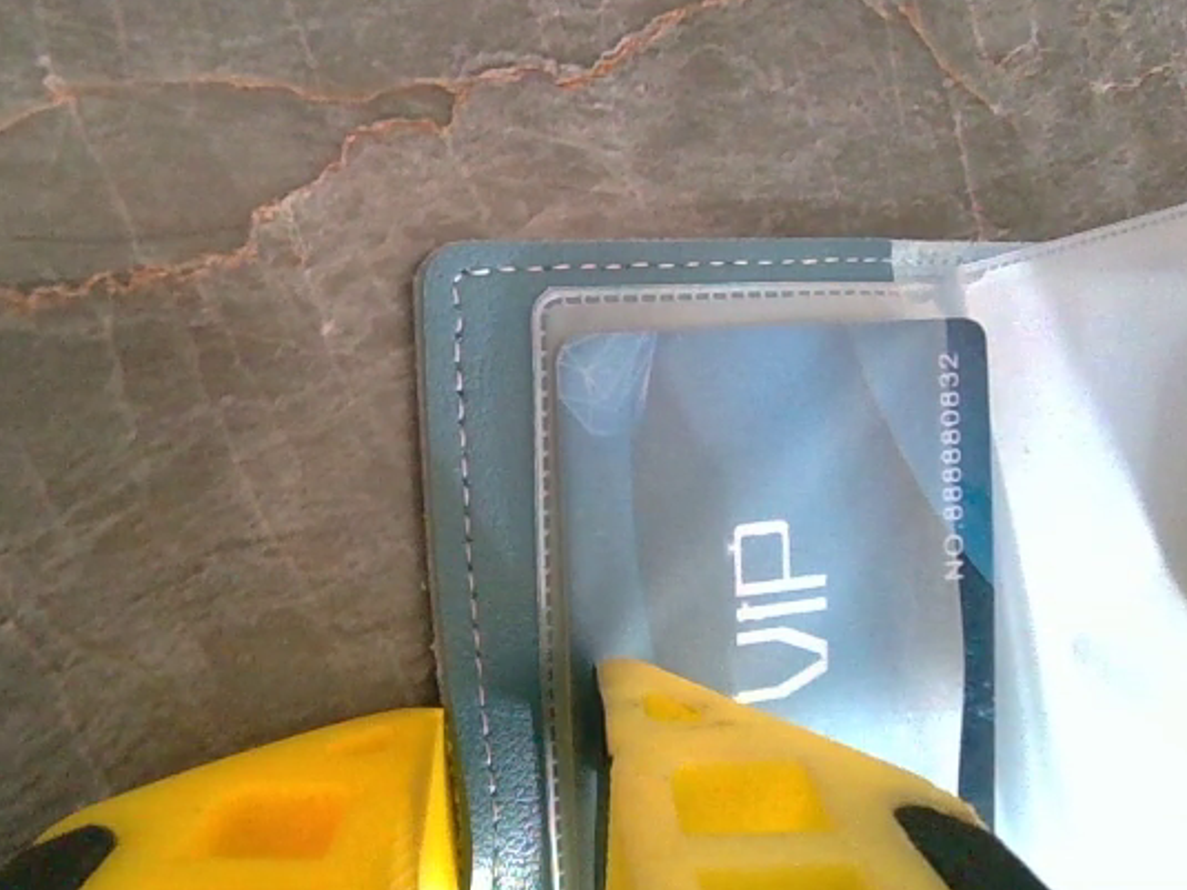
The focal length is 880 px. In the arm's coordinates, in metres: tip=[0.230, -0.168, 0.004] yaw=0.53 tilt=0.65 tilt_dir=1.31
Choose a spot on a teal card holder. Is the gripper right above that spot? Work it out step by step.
Teal card holder: at (478, 520)
Where the gripper would land: (523, 713)
Gap right in the picture: about -0.006 m
Gap up in the picture: about 0.021 m
Picture right, in the arm's axes = (cos(yaw), sin(yaw)) = (cos(0.53), sin(0.53)) = (0.863, 0.506)
Picture up, in the arm's axes = (-sin(yaw), cos(yaw)) = (-0.506, 0.863)
Move = gap right * picture right + gap up * picture up = -0.006 * (0.863, 0.506) + 0.021 * (-0.506, 0.863) = (-0.016, 0.015) m
New position = tip + move = (0.230, -0.168) + (-0.016, 0.015) = (0.214, -0.153) m
Length of the move = sqrt((-0.016)^2 + 0.015^2) = 0.022 m
Lined up (within 0.02 m)? 0.022 >= 0.02, so no
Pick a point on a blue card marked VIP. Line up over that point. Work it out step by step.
Blue card marked VIP: at (790, 544)
Where the gripper would land: (523, 713)
Gap right in the picture: about 0.030 m
Gap up in the picture: about 0.016 m
Picture right, in the arm's axes = (cos(yaw), sin(yaw)) = (cos(0.53), sin(0.53)) = (0.863, 0.506)
Picture up, in the arm's axes = (-sin(yaw), cos(yaw)) = (-0.506, 0.863)
Move = gap right * picture right + gap up * picture up = 0.030 * (0.863, 0.506) + 0.016 * (-0.506, 0.863) = (0.018, 0.029) m
New position = tip + move = (0.230, -0.168) + (0.018, 0.029) = (0.248, -0.139) m
Length of the move = sqrt(0.018^2 + 0.029^2) = 0.034 m
Lined up before moving (within 0.02 m)? 0.034 >= 0.02, so no
